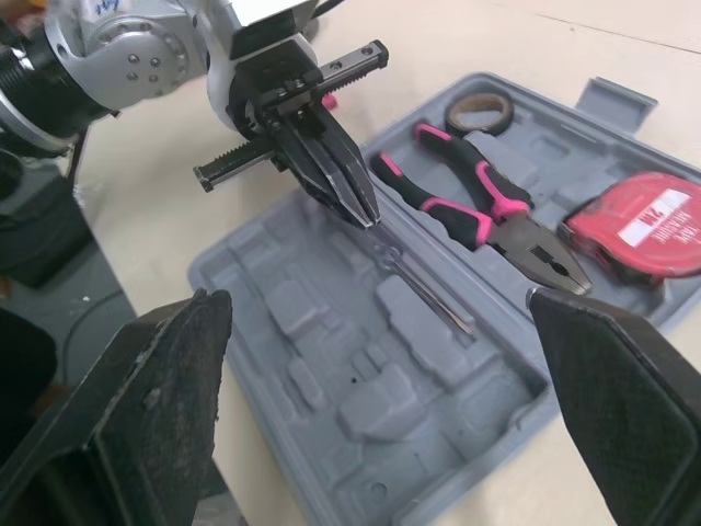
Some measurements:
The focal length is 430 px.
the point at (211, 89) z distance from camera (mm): 227
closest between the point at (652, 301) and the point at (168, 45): point at (652, 301)
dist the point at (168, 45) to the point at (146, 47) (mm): 12
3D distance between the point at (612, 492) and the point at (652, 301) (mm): 159
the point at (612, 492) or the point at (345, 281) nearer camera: point at (612, 492)
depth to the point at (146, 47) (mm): 246
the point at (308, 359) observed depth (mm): 225
